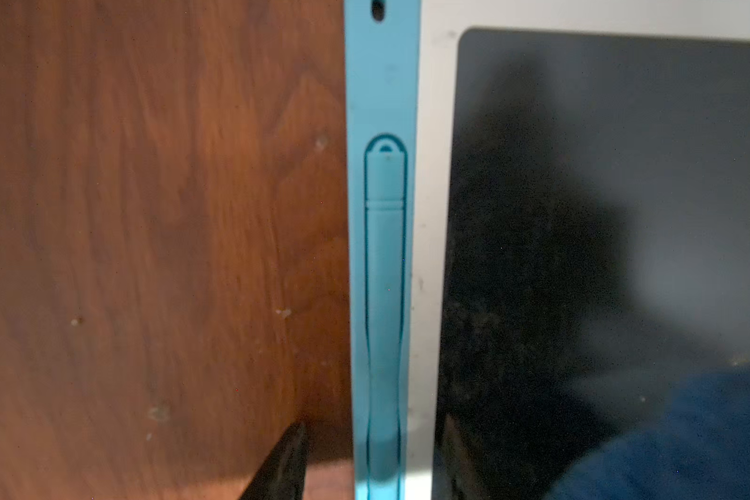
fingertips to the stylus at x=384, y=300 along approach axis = 0.7 cm
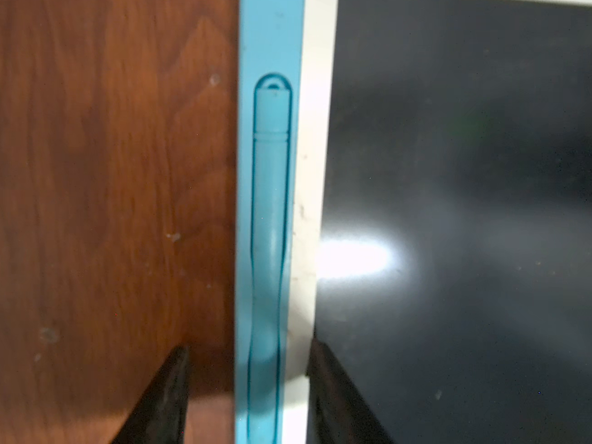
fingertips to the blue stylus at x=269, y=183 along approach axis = 1.3 cm
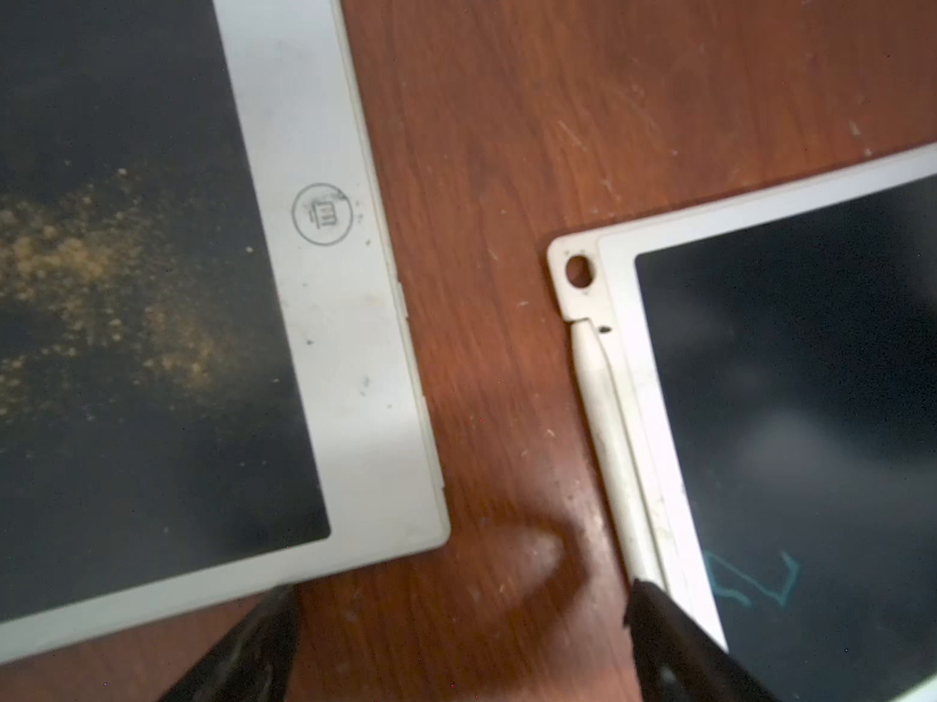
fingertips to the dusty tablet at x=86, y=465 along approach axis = 0.7 cm
